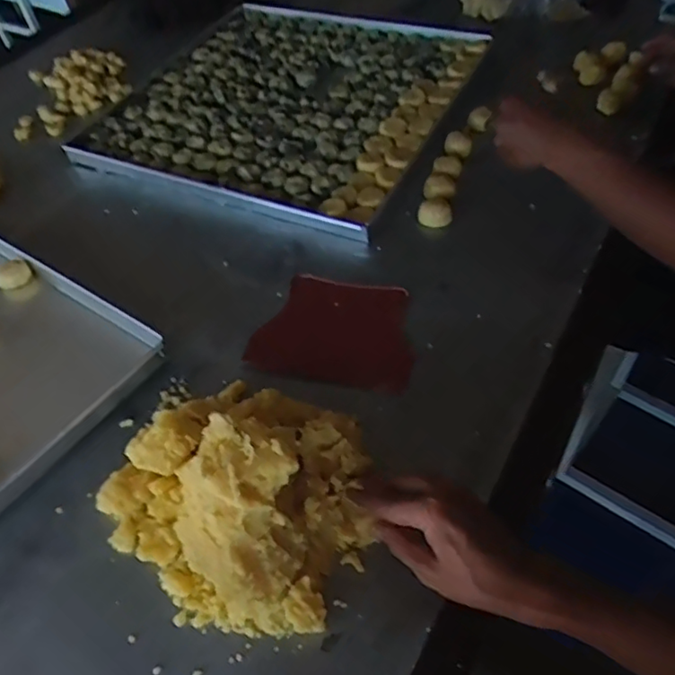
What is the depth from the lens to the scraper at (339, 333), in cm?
65.8
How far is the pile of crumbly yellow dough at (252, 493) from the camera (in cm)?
48.5
